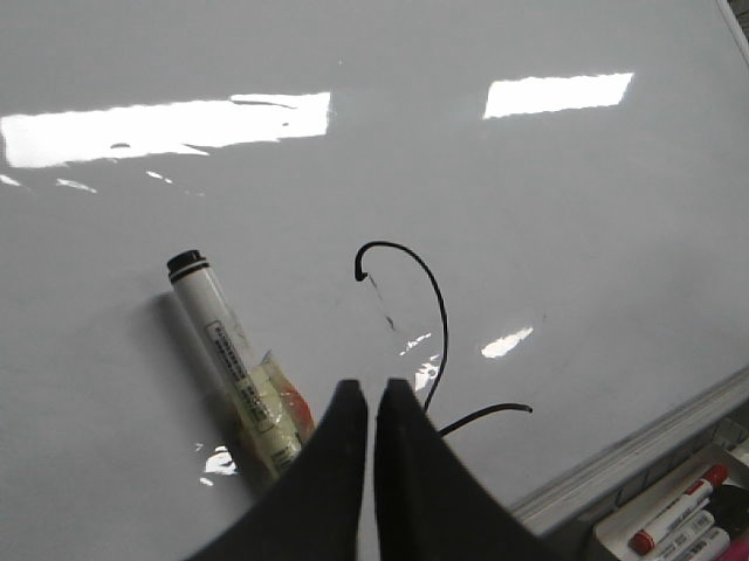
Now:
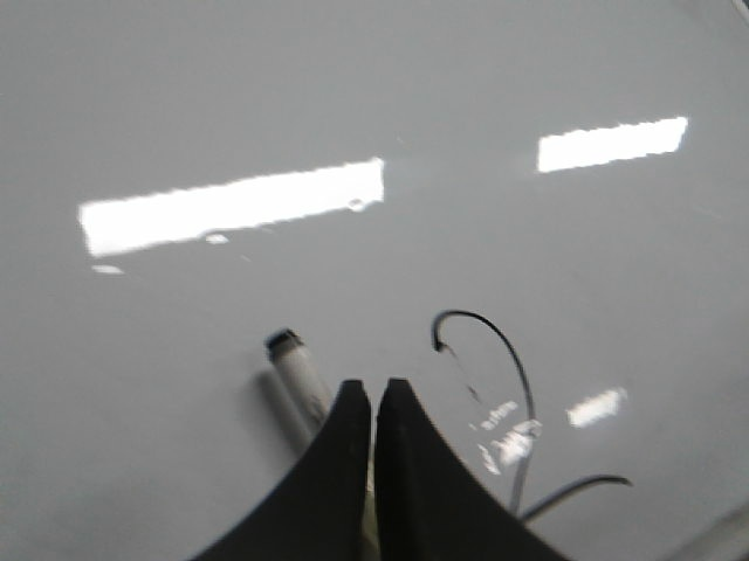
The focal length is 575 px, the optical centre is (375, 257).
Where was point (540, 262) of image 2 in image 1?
[473, 198]
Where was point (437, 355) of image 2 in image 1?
[358, 285]
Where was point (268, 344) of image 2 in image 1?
[171, 266]
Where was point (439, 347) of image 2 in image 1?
[362, 277]
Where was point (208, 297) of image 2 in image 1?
[108, 212]
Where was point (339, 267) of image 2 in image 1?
[261, 188]
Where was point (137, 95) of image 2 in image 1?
out of view
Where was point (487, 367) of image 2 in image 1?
[412, 301]
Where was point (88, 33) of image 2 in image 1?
out of view
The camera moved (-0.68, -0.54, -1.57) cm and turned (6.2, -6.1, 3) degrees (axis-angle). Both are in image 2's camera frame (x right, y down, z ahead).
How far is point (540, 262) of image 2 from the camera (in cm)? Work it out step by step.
Same point in image 1: (473, 198)
Lens distortion: small
Without the rotation = (473, 198) rotated by (-6.2, 6.1, -3) degrees = (535, 253)
Disparity in y = 253 - 262 = -9 px, too small to triangulate
Depth ≈ 33.5 cm
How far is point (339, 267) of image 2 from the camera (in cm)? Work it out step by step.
Same point in image 1: (261, 188)
Lens distortion: small
Without the rotation = (261, 188) rotated by (-6.2, 6.1, -3) degrees = (322, 255)
Disparity in x = 322 - 339 = -17 px
Pixels from centre = 322 - 375 = -53 px
Depth = (focal length · move right - pixels from centre · move ahead) / disparity = (575 · (-0.68) - (-53) · (-1.57)) / (-17) = (-391 - 83.21) / (-17) = -474.21 / (-17) = 27.9 cm
